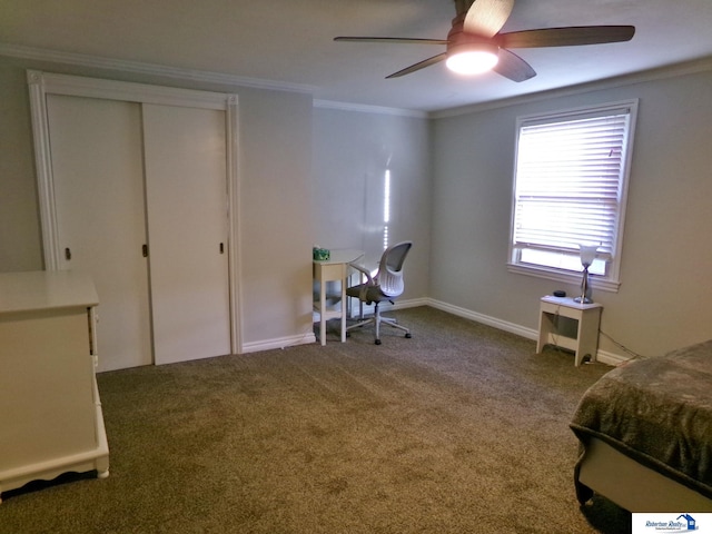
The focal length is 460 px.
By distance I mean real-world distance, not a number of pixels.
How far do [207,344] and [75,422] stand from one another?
5.83 feet

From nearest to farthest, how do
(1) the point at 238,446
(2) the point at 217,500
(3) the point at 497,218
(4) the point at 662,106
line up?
1. (2) the point at 217,500
2. (1) the point at 238,446
3. (4) the point at 662,106
4. (3) the point at 497,218

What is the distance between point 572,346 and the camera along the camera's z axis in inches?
154

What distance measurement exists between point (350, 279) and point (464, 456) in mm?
2876

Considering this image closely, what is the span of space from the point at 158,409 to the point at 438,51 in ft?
9.84

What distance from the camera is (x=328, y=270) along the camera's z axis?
169 inches

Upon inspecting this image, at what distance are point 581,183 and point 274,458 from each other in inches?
133

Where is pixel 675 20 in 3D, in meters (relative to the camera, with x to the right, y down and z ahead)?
(1.69, -1.30, 2.41)

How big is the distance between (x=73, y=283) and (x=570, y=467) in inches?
113

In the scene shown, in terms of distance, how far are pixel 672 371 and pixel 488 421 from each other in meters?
1.15

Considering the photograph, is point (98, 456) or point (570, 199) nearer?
point (98, 456)

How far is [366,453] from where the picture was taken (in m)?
2.54

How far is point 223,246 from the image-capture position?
12.9ft

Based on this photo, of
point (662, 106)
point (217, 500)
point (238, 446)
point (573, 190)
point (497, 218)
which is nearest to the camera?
point (217, 500)

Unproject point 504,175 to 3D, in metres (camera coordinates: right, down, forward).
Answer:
(1.55, -0.96, 4.76)

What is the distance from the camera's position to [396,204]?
5.45 metres

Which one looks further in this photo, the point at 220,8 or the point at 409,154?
the point at 409,154

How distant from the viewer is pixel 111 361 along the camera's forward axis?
12.0 ft

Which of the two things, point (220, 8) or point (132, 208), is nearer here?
point (220, 8)

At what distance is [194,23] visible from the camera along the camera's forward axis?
2.54 m

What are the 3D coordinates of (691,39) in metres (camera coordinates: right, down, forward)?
(1.99, -1.35, 2.71)

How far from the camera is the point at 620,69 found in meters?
3.41

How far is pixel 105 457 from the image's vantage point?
229cm
